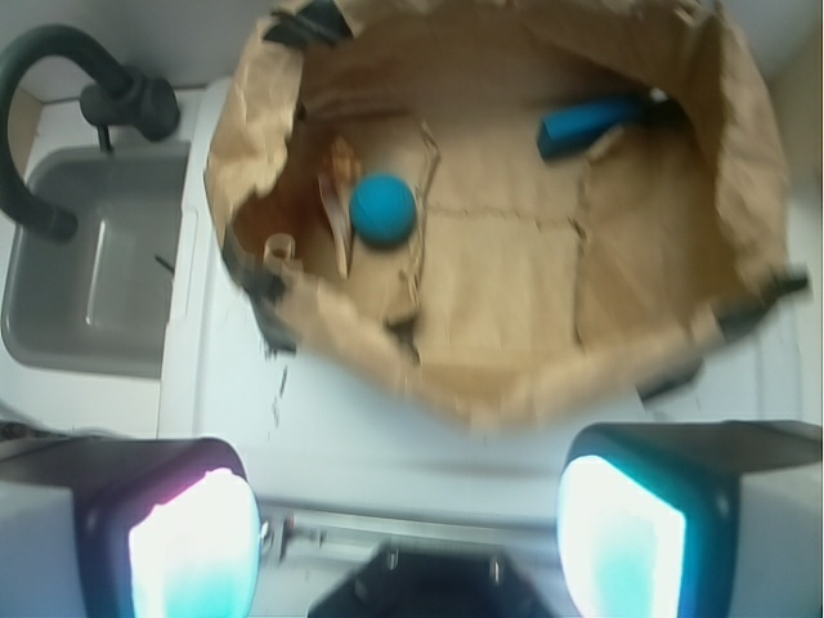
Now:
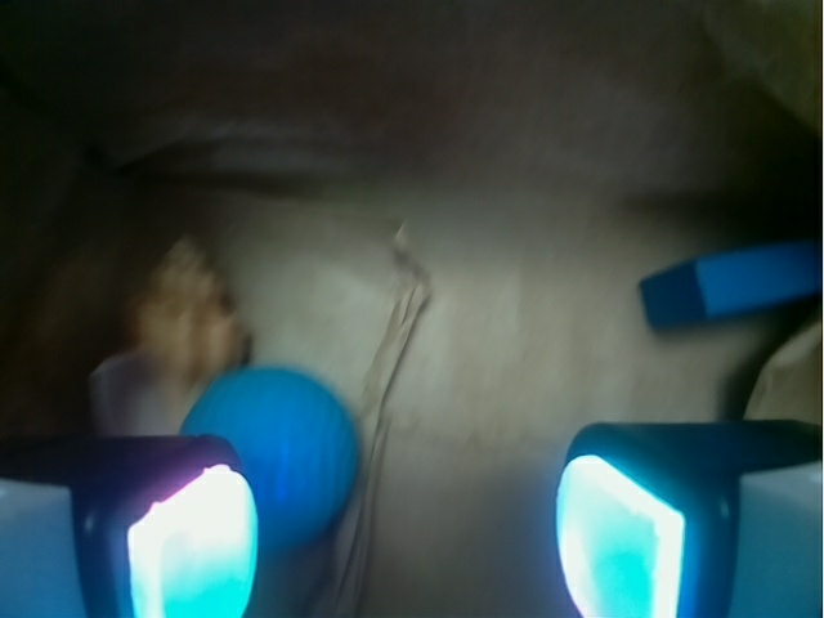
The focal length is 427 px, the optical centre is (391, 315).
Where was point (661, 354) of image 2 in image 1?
[549, 171]
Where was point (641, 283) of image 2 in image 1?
[536, 140]
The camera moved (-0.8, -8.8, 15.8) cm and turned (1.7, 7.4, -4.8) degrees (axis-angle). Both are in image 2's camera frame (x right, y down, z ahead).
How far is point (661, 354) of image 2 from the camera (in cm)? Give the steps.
Match in image 1: (549, 171)
Lens distortion: too large to triangulate
Depth by eye ~ 12.3 cm
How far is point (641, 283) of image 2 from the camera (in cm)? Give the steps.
Match in image 1: (536, 140)
Lens distortion: small
Corrected for the turn = (536, 140) rotated by (-1.7, -7.4, 4.8) degrees = (488, 170)
Disparity in x = 488 - 641 = -153 px
Pixels from centre = 488 - 391 = 97 px
Depth = (focal length * move right - pixels from centre * move ahead) / disparity = (427 * (-0.8) - 97 * 15.8) / (-153) = (-341.6 - 1532.6) / (-153) = -1874.2 / (-153) = 12.2 cm
